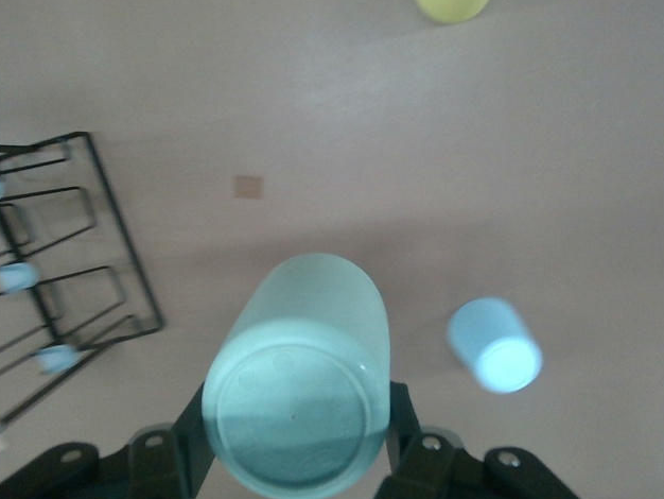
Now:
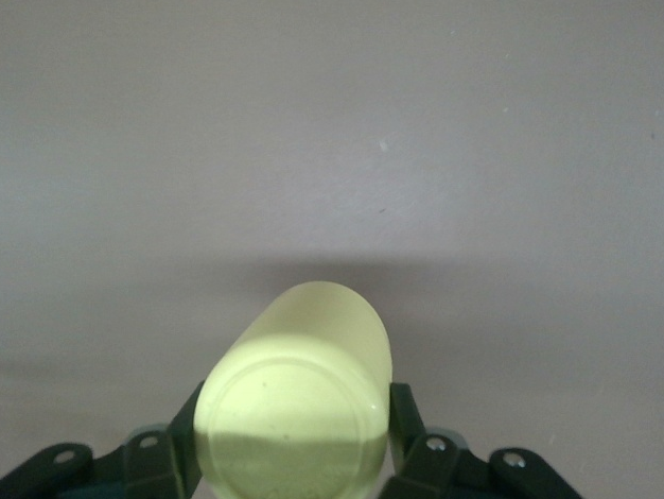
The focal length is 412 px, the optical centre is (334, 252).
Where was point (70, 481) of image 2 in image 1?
on the gripper
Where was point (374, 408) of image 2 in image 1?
moved
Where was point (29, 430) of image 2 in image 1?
[180, 189]
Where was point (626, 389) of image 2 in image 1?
[650, 46]
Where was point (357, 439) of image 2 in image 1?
moved
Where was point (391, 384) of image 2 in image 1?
on the gripper
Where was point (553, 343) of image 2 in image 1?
[586, 20]
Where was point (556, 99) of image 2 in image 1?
out of view
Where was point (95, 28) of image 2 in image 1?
out of view
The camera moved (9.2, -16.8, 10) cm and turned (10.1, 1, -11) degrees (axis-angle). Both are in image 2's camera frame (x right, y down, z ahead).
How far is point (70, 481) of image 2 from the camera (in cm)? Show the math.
Same point in image 1: it moves with the camera, so can't triangulate
Depth ≈ 9.7 cm
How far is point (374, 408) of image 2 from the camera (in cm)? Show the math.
Same point in image 1: it moved, so can't triangulate
Depth ≈ 11.6 cm
